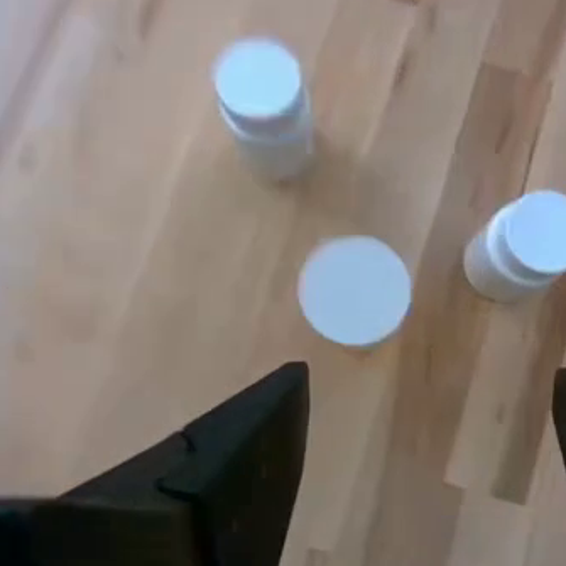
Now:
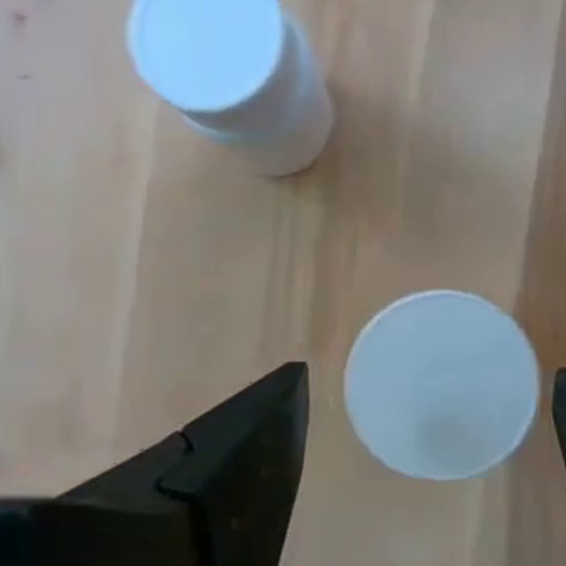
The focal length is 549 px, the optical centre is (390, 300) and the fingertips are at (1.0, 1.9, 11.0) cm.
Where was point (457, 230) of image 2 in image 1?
[380, 237]
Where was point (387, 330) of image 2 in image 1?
[329, 257]
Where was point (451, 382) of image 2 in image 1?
[361, 291]
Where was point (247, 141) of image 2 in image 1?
[261, 145]
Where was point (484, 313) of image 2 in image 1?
[385, 256]
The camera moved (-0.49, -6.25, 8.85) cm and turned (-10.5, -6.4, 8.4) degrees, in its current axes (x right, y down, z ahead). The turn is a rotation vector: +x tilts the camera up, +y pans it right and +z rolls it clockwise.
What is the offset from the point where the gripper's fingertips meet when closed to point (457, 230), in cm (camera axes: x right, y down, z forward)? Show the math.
Same point in image 1: (380, 237)
Lens distortion: small
Corrected for the turn = (380, 237) rotated by (10.5, 6.4, -8.4) degrees = (425, 129)
Disparity in y = 129 − 230 = -101 px
Pixels from centre = 129 − 300 = -171 px
Depth = (focal length × move down − pixels from centre × move ahead) ÷ disparity = (549 × (-6.25) − (-171) × 8.85) ÷ (-101) = (-3431.25 − (-1513.35)) ÷ (-101) = -1917.9 ÷ (-101) = 19.0 cm
Right of the camera = (x − centre x) × depth ÷ focal length = (457 − 390) × 19.0 ÷ 549 = 2.3 cm
Down from the camera = (y − centre y) × depth ÷ focal length = (230 − 300) × 19.0 ÷ 549 = -2.4 cm
From the fingertips = (right, down, depth) − fingertips = (2.3, -2.4, 19.0) − (1.0, 1.9, 11.0) = (1.3, -4.3, 8.0) cm
Between the fingers? no
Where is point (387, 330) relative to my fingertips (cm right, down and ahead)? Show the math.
Same point in image 1: (329, 257)
Lens distortion: small
Corrected for the turn = (329, 257) rotated by (10.5, 6.4, -8.4) degrees = (376, 159)
Disparity in y = 159 − 330 = -171 px
Pixels from centre = 159 − 300 = -141 px
Depth = (focal length × move down − pixels from centre × move ahead) ÷ disparity = (549 × (-6.25) − (-141) × 8.85) ÷ (-171) = (-3431.25 − (-1247.85)) ÷ (-171) = -2183.4 ÷ (-171) = 12.8 cm
Right of the camera = (x − centre x) × depth ÷ focal length = (387 − 390) × 12.8 ÷ 549 = -0.1 cm
Down from the camera = (y − centre y) × depth ÷ focal length = (330 − 300) × 12.8 ÷ 549 = 0.7 cm
From the fingertips = (right, down, depth) − fingertips = (-0.1, 0.7, 12.8) − (1.0, 1.9, 11.0) = (-1.1, -1.2, 1.8) cm
Between the fingers? no
